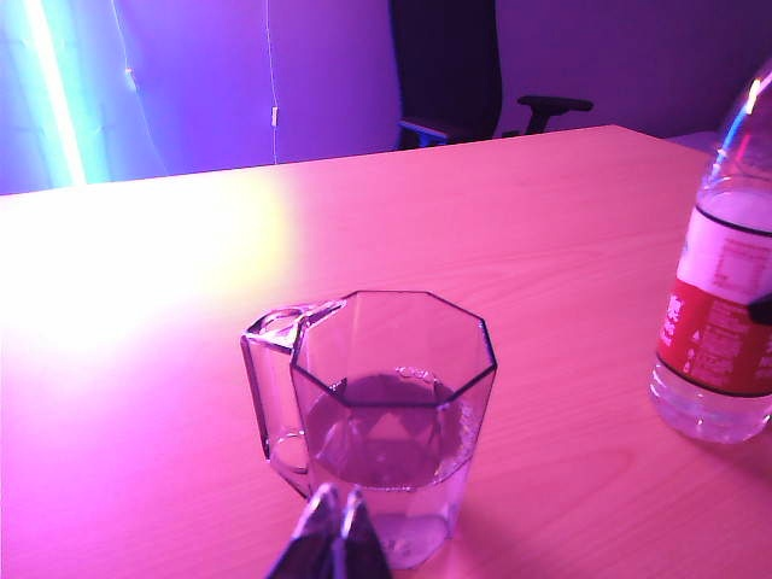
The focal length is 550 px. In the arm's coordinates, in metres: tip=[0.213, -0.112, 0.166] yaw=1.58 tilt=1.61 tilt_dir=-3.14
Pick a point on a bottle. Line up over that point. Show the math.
Bottle: at (712, 376)
Spot straight below the gripper: below the picture
Error right in the picture ≈ 0.171 m
Error up in the picture ≈ 0.166 m
Picture right, in the arm's axes = (cos(yaw), sin(yaw)) = (cos(1.58), sin(1.58)) = (-0.009, 1.000)
Picture up, in the arm's axes = (-sin(yaw), cos(yaw)) = (-1.000, -0.009)
Move = error right × picture right + error up × picture up = 0.171 × (-0.009, 1.000) + 0.166 × (-1.000, -0.009) = (-0.168, 0.170) m
Target = tip + move = (0.213, -0.112) + (-0.168, 0.170) = (0.045, 0.058) m
Distance to move = √((-0.168)² + 0.170²) = 0.239 m
Lined up before the move (within 0.02 m)? 0.239 ≥ 0.02, so no
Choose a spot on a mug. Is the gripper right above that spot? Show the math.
Mug: at (370, 382)
Spot straight below the gripper: below the picture
Error right in the picture ≈ -0.004 m
Error up in the picture ≈ 0.146 m
Picture right, in the arm's axes = (cos(yaw), sin(yaw)) = (cos(1.58), sin(1.58)) = (-0.009, 1.000)
Picture up, in the arm's axes = (-sin(yaw), cos(yaw)) = (-1.000, -0.009)
Move = error right × picture right + error up × picture up = -0.004 × (-0.009, 1.000) + 0.146 × (-1.000, -0.009) = (-0.146, -0.005) m
Target = tip + move = (0.213, -0.112) + (-0.146, -0.005) = (0.067, -0.117) m
Distance to move = √((-0.146)² + (-0.005)²) = 0.146 m
Lined up (within 0.02 m)? 0.146 ≥ 0.02, so no
